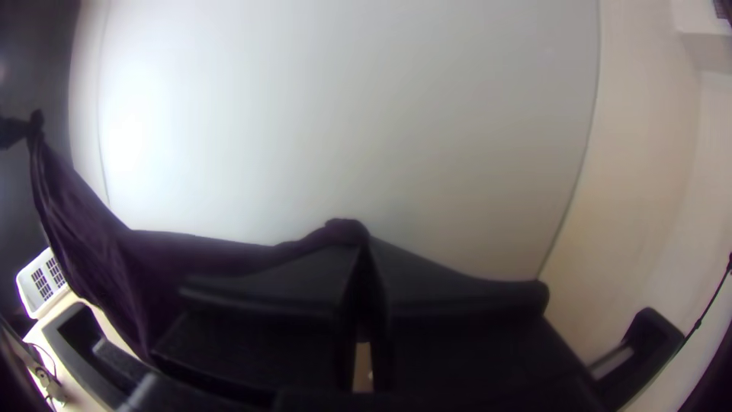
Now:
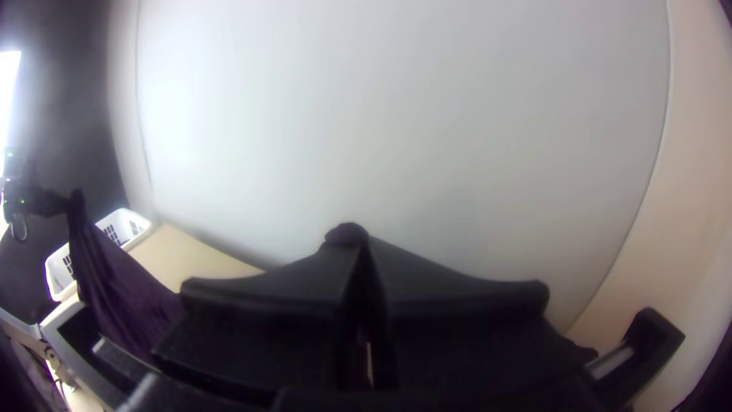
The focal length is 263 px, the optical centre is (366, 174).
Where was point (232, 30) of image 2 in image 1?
[189, 71]
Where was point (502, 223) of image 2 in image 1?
[418, 251]
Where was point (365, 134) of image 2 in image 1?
[300, 177]
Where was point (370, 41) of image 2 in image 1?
[307, 98]
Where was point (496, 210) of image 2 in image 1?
[412, 240]
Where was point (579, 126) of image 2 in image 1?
[489, 170]
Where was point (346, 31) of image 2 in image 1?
[287, 87]
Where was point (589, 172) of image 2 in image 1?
[499, 207]
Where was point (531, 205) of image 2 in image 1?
[444, 236]
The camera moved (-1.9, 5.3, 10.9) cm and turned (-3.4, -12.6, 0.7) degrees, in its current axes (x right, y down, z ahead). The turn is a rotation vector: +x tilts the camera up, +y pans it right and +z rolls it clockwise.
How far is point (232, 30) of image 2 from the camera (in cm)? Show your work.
Match in image 1: (189, 71)
Lens distortion: too large to triangulate
Estimated depth: about 54.3 cm
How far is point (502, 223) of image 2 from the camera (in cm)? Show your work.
Match in image 1: (418, 251)
Lens distortion: too large to triangulate
Estimated depth: about 52.6 cm
